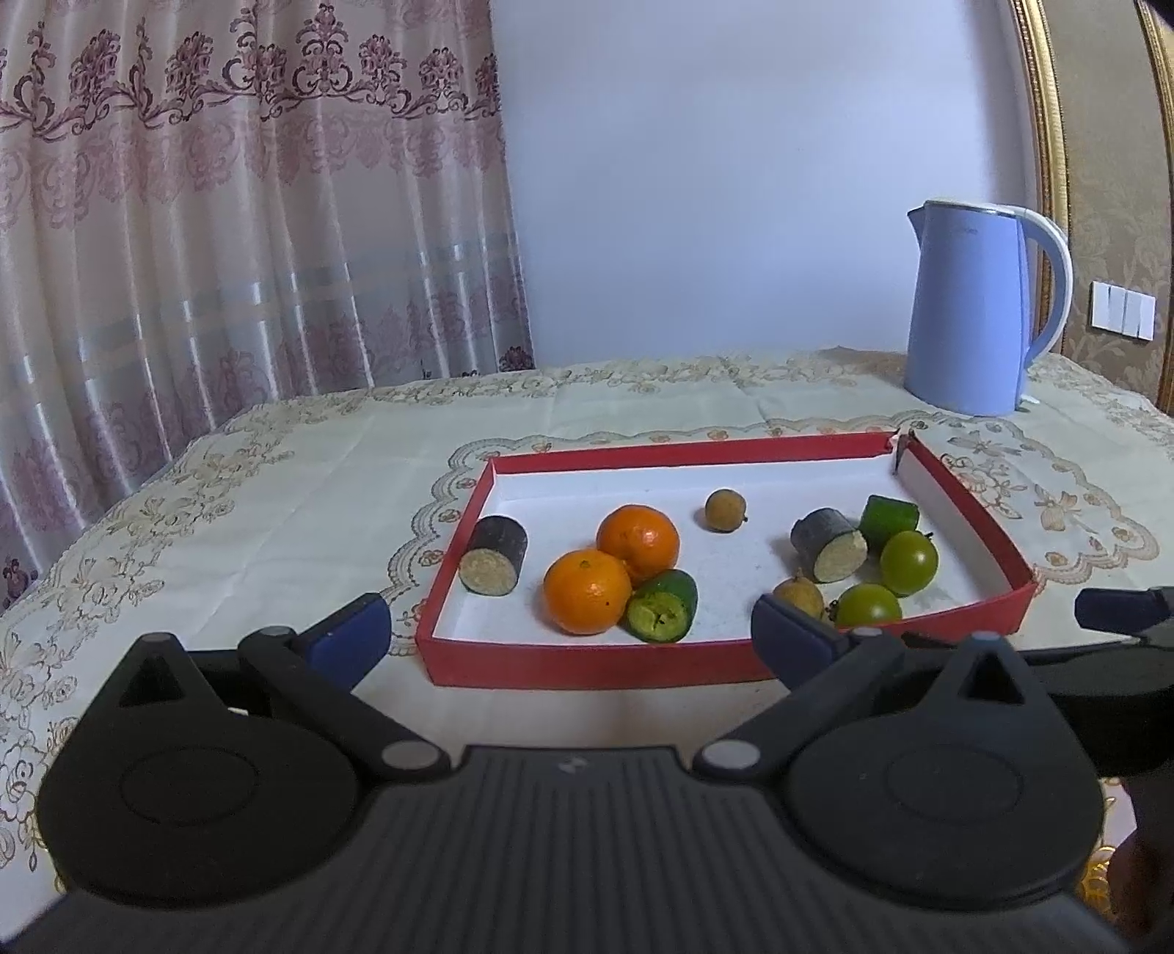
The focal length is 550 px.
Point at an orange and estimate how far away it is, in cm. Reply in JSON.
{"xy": [585, 584], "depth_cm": 25.4}
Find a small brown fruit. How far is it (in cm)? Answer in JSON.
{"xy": [723, 508], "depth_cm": 32.6}
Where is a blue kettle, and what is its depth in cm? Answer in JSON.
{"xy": [972, 346], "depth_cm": 45.3}
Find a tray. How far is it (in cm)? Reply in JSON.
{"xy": [776, 485], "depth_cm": 37.4}
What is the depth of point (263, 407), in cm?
69.9
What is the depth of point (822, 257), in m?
1.029
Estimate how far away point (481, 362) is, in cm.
132.6
